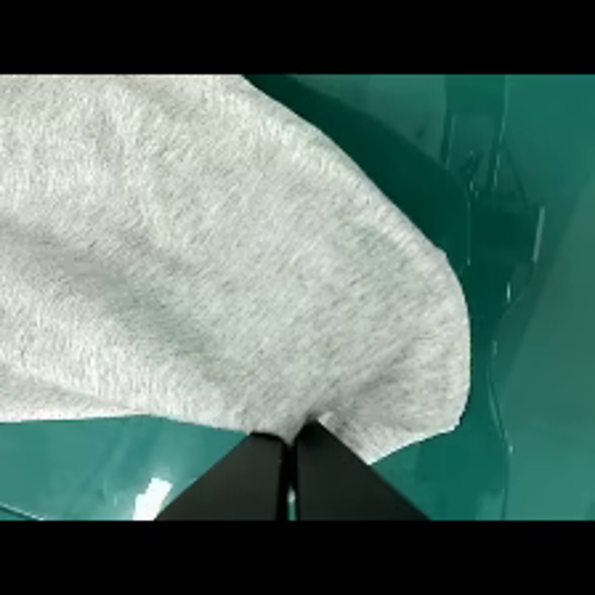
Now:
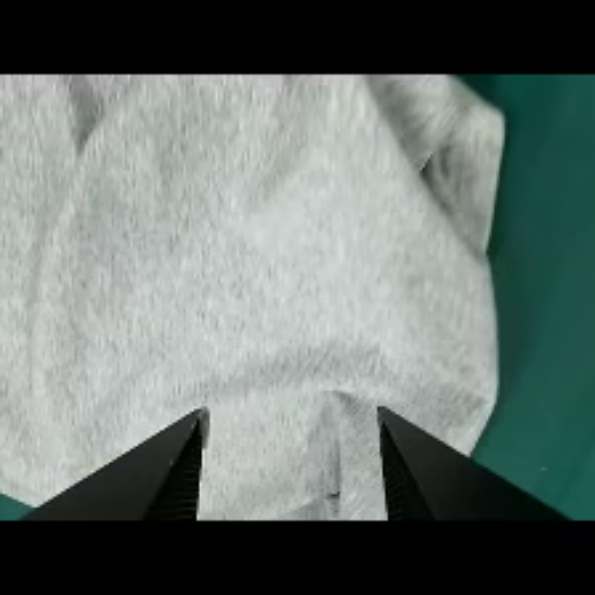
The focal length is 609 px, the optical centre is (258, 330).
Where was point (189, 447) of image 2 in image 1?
on the gripper
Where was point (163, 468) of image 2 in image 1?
on the gripper
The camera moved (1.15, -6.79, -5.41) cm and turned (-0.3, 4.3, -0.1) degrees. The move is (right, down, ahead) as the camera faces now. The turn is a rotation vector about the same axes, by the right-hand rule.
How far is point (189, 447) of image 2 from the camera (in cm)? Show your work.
Match in image 1: it moves with the camera, so can't triangulate
Depth ≈ 14.7 cm
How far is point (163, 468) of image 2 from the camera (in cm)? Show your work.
Match in image 1: it moves with the camera, so can't triangulate
Depth ≈ 12.9 cm
